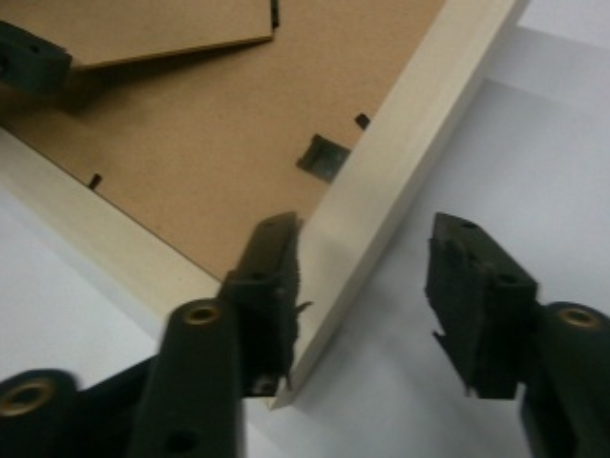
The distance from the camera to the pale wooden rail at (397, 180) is 12cm.
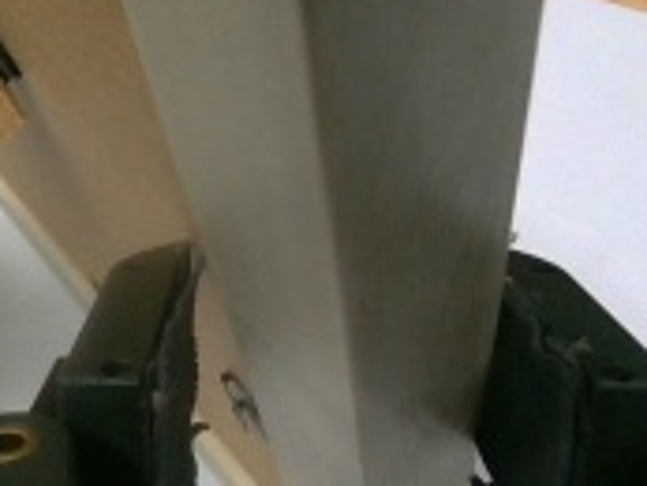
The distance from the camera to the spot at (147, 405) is 7cm.
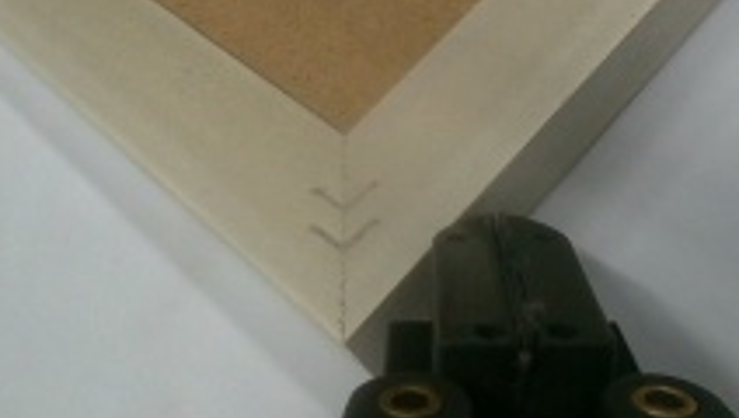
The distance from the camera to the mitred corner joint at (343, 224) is 11cm.
